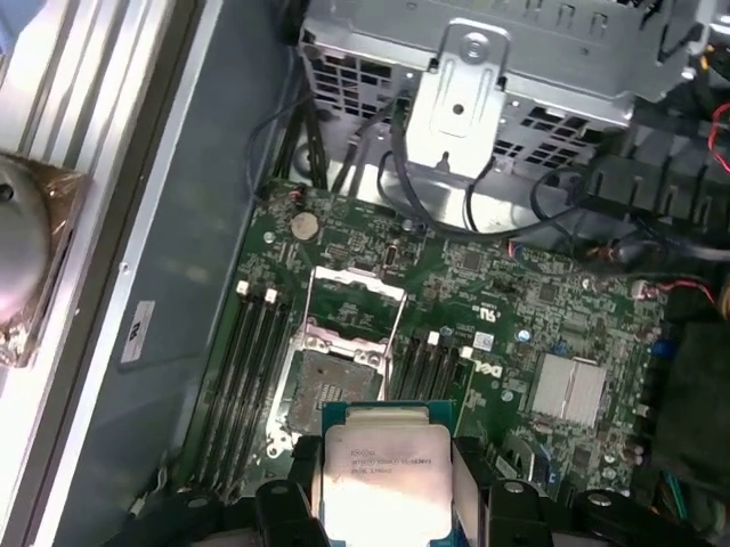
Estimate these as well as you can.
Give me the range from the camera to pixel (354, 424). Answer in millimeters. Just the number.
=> 153
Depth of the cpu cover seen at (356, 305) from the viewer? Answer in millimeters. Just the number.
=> 325
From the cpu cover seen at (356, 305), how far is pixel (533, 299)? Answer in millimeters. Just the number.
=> 127
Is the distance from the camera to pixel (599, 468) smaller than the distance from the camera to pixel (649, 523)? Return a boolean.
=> False
